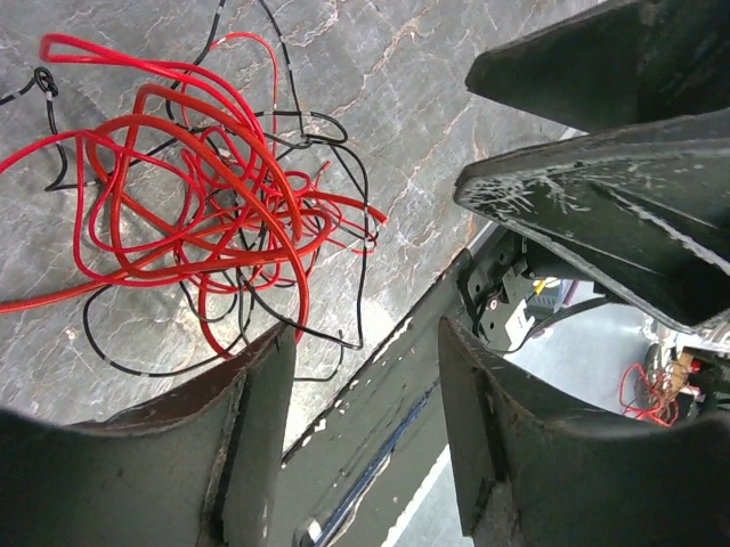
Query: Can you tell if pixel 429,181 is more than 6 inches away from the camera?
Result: yes
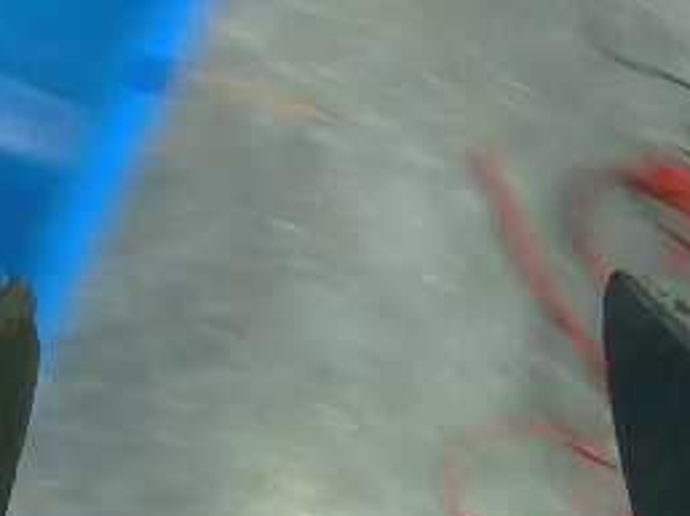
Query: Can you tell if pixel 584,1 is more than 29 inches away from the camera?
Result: no
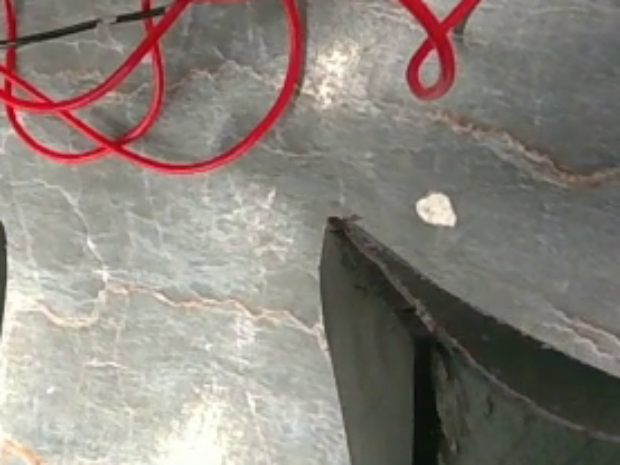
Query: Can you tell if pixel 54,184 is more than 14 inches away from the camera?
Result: no
